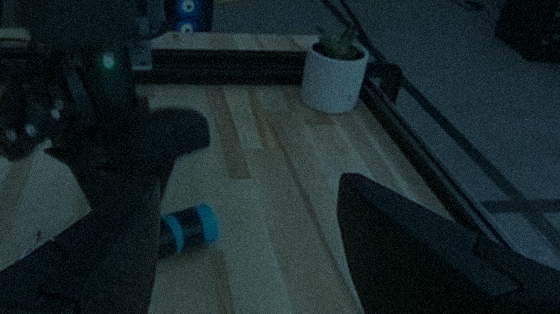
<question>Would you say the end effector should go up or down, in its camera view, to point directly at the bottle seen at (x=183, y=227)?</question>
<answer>Go down to aim at the bottle seen at (x=183, y=227).</answer>
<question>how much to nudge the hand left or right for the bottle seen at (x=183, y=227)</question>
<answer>1.3 in to the left or so.</answer>
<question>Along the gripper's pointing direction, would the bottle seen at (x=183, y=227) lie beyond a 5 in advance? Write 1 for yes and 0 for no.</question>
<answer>1</answer>
